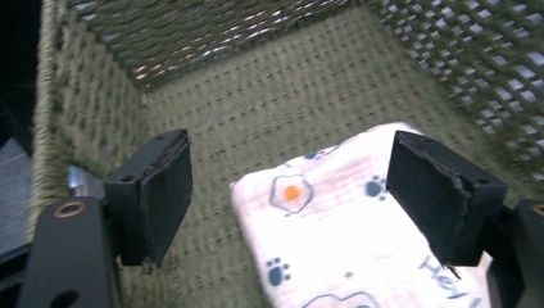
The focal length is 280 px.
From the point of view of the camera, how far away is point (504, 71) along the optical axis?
0.554 ft

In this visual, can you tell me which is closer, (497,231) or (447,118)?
(497,231)

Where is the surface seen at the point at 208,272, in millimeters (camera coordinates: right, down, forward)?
(-45, 85, 198)

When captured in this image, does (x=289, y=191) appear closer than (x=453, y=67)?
Yes

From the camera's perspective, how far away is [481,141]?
20.2cm

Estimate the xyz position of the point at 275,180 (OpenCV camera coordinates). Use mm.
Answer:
(2, 18, 188)

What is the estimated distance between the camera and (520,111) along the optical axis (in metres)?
0.169

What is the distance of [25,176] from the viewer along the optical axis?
38.52 inches

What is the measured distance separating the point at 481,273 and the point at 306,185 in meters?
0.108

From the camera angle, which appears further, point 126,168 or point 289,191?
point 289,191

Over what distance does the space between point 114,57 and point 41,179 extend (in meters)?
0.168

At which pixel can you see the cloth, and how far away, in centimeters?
[334,231], 17.5 centimeters

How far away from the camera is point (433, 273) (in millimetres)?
157

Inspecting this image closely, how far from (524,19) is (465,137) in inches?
3.30

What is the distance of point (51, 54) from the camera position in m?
0.161

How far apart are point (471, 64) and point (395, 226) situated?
0.124m

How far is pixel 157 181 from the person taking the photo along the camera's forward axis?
7.8 cm

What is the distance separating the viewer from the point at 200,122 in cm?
25.8
